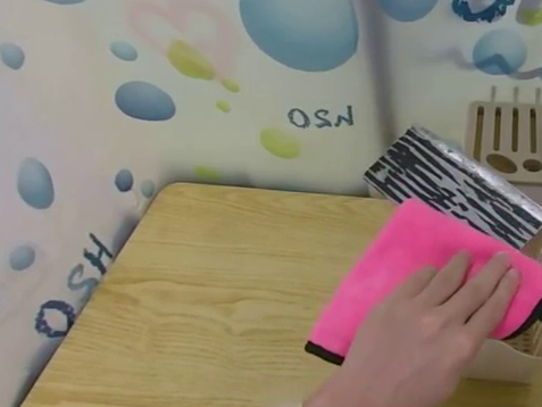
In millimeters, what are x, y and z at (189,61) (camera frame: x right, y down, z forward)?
(-86, -177, 650)

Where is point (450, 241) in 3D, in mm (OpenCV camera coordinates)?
(145, 35, 426)

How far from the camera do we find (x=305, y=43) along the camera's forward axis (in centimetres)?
56.6

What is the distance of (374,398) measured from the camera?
0.327 metres

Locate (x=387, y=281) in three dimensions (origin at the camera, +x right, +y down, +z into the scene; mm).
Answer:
(89, 69, 418)

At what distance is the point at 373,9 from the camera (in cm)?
50.5

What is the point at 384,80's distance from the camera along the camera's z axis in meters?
0.577

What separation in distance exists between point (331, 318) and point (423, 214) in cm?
12.0

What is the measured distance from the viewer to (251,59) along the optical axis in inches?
24.05

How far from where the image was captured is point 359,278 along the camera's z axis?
0.427 meters

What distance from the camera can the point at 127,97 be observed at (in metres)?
0.713

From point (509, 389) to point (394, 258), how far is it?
0.789ft

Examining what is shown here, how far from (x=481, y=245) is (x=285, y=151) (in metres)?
0.345

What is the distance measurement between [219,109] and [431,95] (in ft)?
0.846

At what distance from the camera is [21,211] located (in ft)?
2.044

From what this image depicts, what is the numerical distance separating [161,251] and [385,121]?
0.345 m

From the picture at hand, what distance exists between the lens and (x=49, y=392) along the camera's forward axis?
66.0 cm
